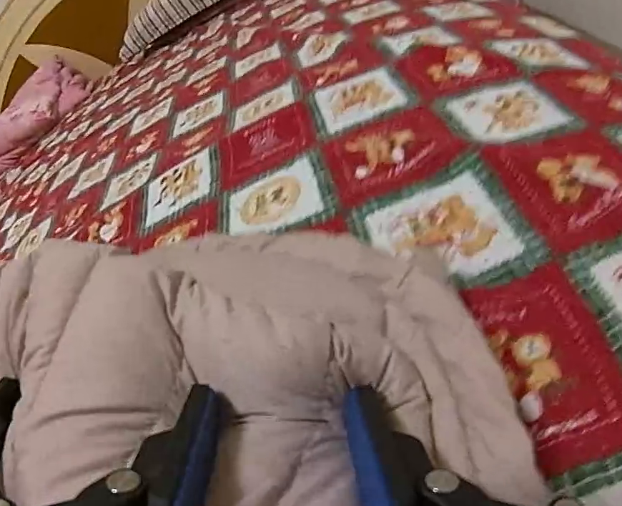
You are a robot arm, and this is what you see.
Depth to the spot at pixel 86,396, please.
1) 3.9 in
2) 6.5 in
1) 3.9 in
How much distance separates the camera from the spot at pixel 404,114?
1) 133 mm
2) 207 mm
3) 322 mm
3) 322 mm
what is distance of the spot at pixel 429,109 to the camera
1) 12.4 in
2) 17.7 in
1) 12.4 in
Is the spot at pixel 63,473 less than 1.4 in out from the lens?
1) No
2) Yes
1) No
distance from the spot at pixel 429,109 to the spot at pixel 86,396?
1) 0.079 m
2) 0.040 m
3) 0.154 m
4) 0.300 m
4) 0.300 m
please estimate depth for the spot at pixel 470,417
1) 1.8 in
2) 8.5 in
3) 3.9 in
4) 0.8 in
3) 3.9 in
